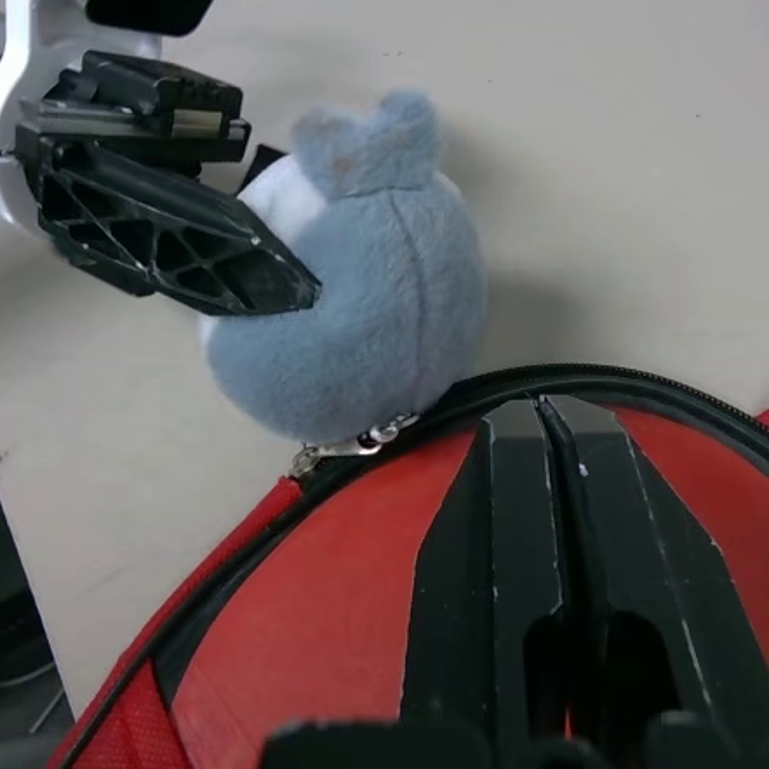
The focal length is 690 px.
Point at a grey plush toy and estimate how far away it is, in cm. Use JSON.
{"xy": [354, 291], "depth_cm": 15.7}
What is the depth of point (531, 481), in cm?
7.3
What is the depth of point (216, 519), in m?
0.199
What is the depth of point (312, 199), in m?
0.158
